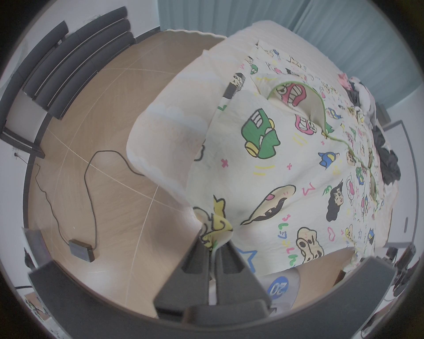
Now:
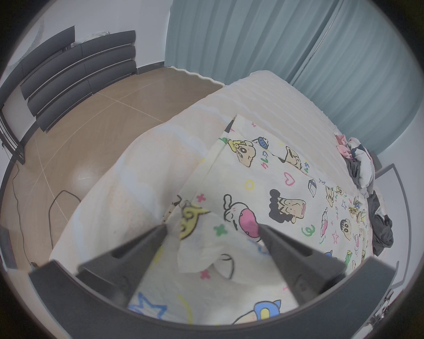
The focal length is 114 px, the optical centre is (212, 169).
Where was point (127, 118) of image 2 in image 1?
[143, 78]
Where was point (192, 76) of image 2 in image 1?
[192, 33]
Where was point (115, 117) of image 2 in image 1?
[130, 80]
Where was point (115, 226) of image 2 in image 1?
[218, 66]
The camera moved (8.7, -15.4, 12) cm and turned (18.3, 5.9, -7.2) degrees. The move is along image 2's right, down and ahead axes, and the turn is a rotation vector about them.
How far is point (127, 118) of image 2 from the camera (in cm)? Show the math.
Same point in image 1: (143, 78)
Lens distortion: too large to triangulate
Depth ≈ 64.6 cm
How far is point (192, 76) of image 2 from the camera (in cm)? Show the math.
Same point in image 1: (192, 33)
Lens distortion: too large to triangulate
Depth ≈ 125.8 cm
